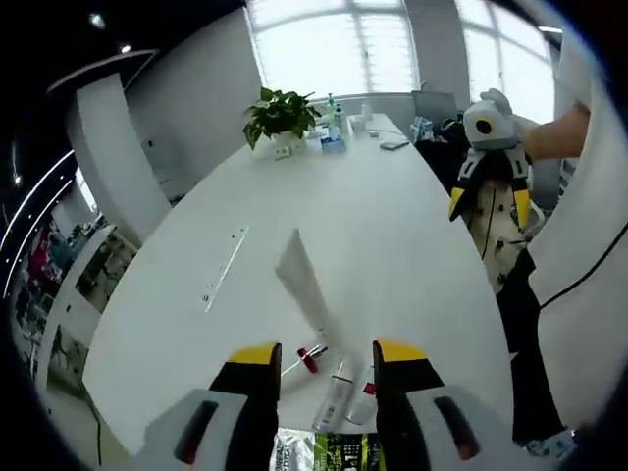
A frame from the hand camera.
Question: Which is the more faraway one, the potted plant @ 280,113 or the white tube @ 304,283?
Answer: potted plant

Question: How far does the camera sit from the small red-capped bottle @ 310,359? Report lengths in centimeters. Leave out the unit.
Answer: 25.3

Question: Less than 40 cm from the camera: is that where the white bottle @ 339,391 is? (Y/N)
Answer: Y

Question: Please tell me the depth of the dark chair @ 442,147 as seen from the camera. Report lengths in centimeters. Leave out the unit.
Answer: 108.6

